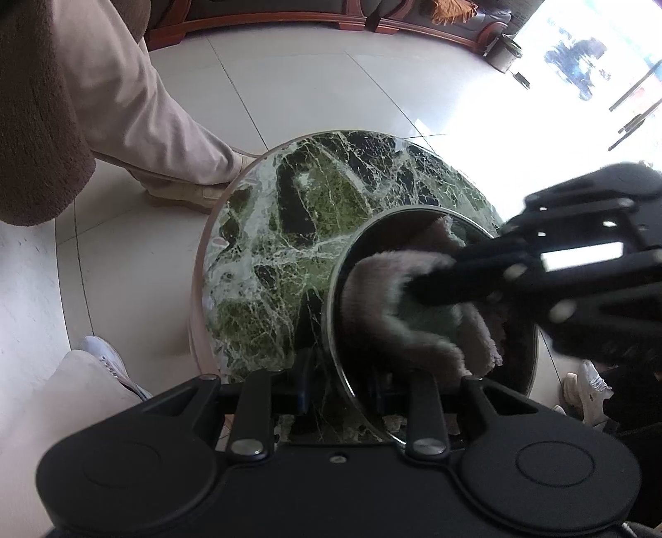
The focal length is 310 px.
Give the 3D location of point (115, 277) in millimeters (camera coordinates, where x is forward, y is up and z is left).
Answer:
(551, 18, 494)

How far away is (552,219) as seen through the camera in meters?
0.104

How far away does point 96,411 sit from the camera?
285 millimetres

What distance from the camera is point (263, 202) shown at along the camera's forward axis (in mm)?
197

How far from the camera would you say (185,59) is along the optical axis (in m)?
0.840

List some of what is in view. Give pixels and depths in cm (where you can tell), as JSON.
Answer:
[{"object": "fluffy pinkish-grey cloth", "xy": [396, 319]}, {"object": "pale tiled floor", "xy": [290, 83], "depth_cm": 92.0}, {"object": "trouser leg", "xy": [137, 108], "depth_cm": 29.9}, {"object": "light shoe", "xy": [195, 193], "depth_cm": 60.8}, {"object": "round green marble bench", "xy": [290, 232], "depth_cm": 19.6}]

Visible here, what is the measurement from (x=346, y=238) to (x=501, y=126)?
1501mm

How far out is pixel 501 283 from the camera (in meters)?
0.099

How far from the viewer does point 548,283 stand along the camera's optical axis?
8.2 cm

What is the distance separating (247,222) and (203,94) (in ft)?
3.063

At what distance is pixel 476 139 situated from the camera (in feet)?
3.610

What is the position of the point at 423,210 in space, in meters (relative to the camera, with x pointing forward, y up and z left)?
(0.146, 0.037, -0.041)

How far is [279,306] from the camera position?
0.176 meters

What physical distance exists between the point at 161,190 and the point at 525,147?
5.083 feet

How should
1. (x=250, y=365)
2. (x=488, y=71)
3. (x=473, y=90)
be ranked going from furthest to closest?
1. (x=488, y=71)
2. (x=473, y=90)
3. (x=250, y=365)

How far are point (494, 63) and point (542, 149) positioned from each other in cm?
78.6

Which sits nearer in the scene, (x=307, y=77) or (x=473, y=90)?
(x=307, y=77)
